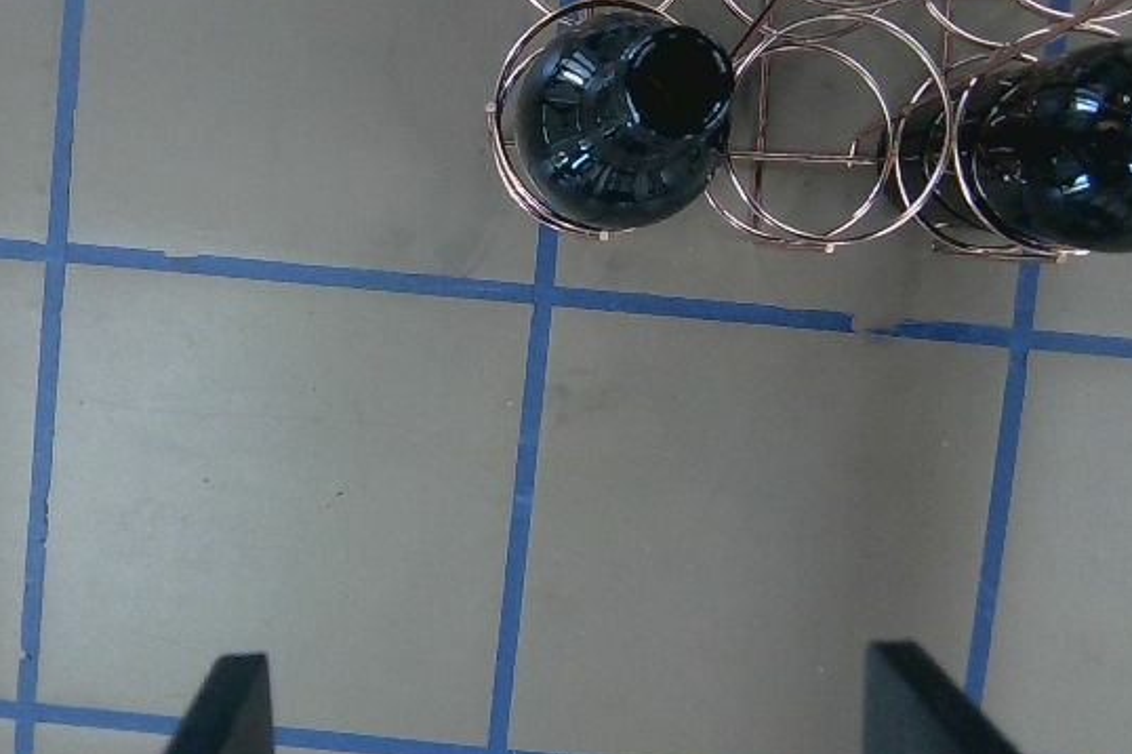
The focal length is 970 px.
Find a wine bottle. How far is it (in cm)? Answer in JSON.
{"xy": [625, 100], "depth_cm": 22.8}
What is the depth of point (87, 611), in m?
0.499
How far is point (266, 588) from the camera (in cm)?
49.7
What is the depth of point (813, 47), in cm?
45.5
